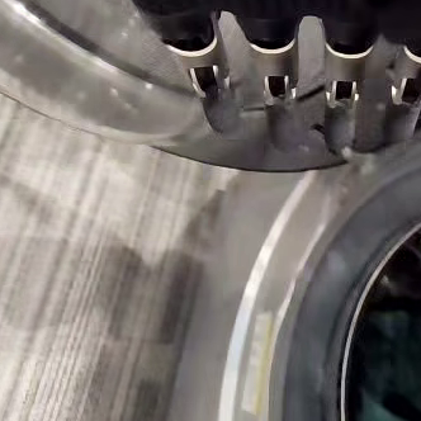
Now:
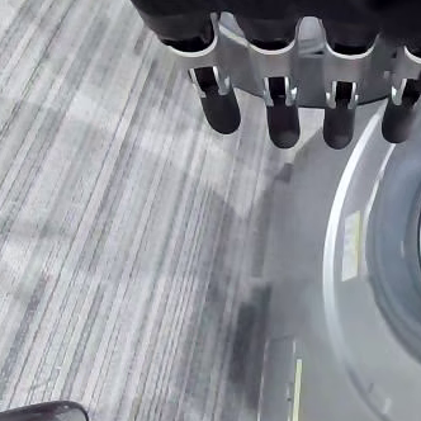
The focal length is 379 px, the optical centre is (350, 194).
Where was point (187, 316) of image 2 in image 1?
[64, 406]
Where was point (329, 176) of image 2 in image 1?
[251, 239]
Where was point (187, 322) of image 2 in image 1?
[63, 414]
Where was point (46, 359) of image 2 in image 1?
out of view
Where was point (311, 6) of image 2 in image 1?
on the gripper
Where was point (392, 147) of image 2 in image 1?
[322, 234]
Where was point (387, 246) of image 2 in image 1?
[302, 375]
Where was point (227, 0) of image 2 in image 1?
on the gripper
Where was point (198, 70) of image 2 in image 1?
on the gripper
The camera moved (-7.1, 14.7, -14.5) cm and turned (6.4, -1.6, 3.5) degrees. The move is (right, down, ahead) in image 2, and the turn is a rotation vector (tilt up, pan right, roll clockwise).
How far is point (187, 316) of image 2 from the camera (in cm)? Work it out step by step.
In image 1: (64, 406)
Lens distortion: small
Without the rotation = (64, 406) rotated by (-6.4, 1.6, -3.5) degrees = (75, 479)
Parallax in y = 479 - 316 = 163 px
Pixels from centre = 479 - 194 = 285 px
Depth = (focal length * move down - pixels from centre * move ahead) / parallax = (379 * 14.7 - 285 * (-14.5)) / 163 = (5571.3 - (-4132.5)) / 163 = 9703.8 / 163 = 59.5 cm
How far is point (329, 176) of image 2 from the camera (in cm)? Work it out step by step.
In image 1: (251, 239)
Lens distortion: small
Without the rotation = (251, 239) rotated by (-6.4, 1.6, -3.5) degrees = (265, 288)
Parallax in y = 288 - 176 = 112 px
Pixels from centre = 288 - 194 = 94 px
Depth = (focal length * move down - pixels from centre * move ahead) / parallax = (379 * 14.7 - 94 * (-14.5)) / 112 = (5571.3 - (-1363)) / 112 = 6934.3 / 112 = 61.9 cm
